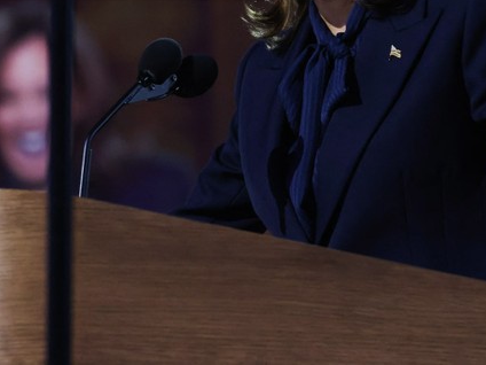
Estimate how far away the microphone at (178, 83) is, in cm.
712.2
